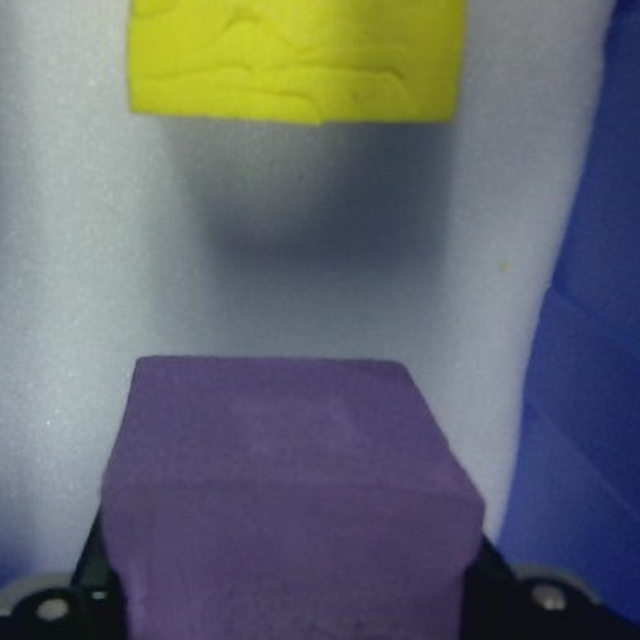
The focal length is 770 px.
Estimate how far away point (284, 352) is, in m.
0.205
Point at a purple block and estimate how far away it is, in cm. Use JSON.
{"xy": [292, 504], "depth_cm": 11.9}
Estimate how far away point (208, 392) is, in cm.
14.5
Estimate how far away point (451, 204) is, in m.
0.195
